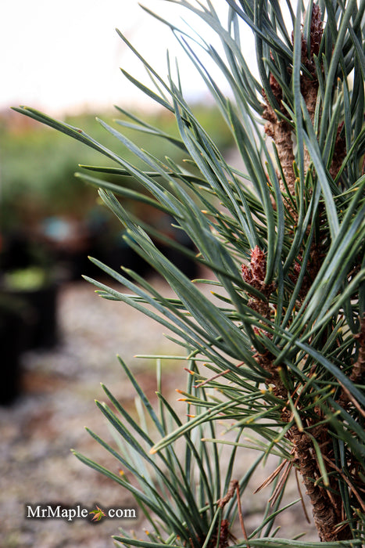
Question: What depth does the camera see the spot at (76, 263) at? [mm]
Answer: Estimated at 3217 mm.

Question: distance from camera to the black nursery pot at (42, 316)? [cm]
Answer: That's 241.2 cm.

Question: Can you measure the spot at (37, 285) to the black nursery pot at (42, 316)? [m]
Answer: roughly 0.124 m

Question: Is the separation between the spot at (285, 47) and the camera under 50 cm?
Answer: no

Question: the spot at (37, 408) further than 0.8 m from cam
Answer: yes

